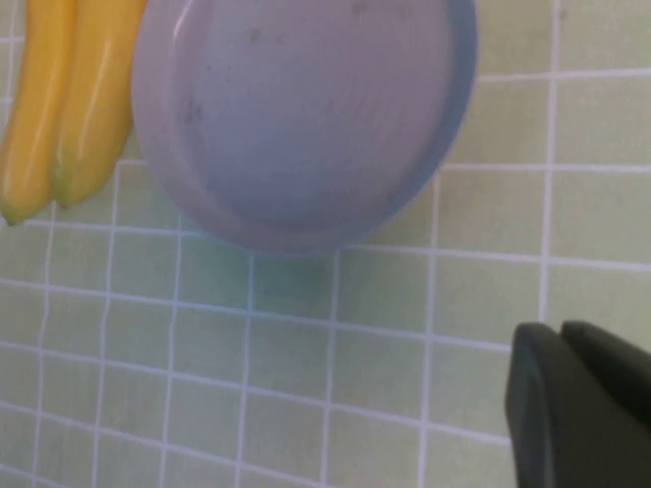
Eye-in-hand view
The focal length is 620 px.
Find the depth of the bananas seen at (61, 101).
34.8 cm or so.
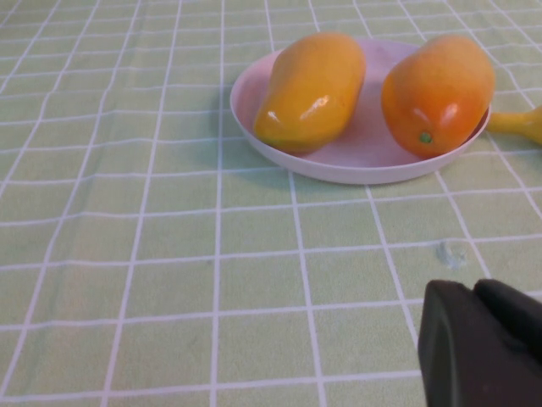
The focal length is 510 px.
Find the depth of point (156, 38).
52.3 cm or so.
